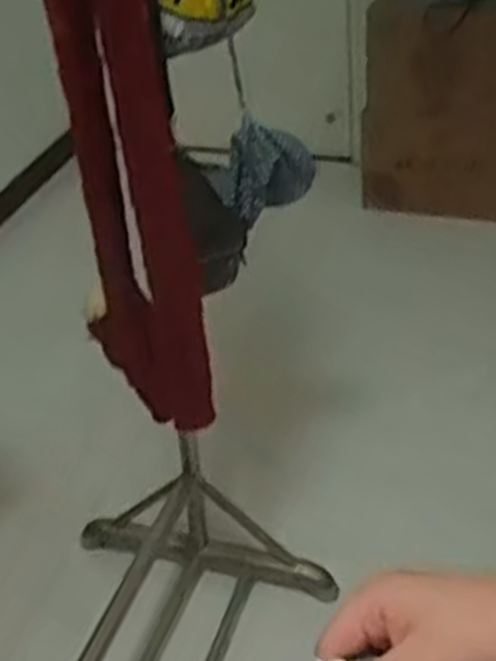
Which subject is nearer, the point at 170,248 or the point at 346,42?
the point at 170,248

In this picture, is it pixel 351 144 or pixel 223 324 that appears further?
pixel 351 144

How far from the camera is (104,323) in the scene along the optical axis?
1.177 m

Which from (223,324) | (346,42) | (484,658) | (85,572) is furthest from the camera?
(346,42)

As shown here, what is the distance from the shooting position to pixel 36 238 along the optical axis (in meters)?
1.982

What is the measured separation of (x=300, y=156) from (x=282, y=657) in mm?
879

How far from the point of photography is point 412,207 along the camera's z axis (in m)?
2.236

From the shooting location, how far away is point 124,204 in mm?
1092

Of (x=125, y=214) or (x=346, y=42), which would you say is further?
(x=346, y=42)

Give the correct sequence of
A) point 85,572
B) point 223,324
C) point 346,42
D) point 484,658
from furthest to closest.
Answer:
1. point 346,42
2. point 223,324
3. point 85,572
4. point 484,658

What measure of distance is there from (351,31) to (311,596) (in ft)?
4.263

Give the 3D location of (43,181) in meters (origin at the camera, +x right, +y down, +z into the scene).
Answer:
(-0.403, -0.295, 1.908)

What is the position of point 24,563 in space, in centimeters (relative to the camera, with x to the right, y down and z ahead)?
(-39.0, 40.6, 171.9)

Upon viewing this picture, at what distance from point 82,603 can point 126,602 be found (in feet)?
0.423

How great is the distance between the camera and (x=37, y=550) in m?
1.712

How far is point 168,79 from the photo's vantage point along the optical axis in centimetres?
105.2

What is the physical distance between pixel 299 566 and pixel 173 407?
1.600 feet

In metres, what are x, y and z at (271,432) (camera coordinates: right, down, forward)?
(0.047, 0.207, 1.959)

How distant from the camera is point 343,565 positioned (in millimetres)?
2010

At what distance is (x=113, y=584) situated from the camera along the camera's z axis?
1700mm

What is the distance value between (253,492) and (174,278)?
3.044ft

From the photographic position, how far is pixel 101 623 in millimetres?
1639

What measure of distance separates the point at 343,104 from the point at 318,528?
3.418 feet
